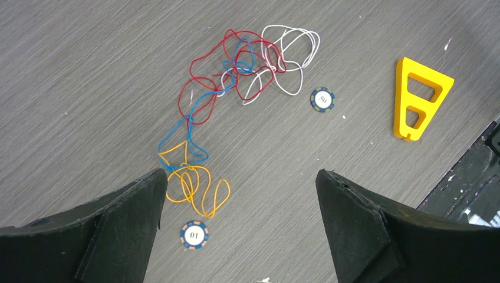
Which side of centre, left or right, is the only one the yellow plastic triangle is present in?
right

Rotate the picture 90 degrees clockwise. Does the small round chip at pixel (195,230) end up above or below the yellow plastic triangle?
above

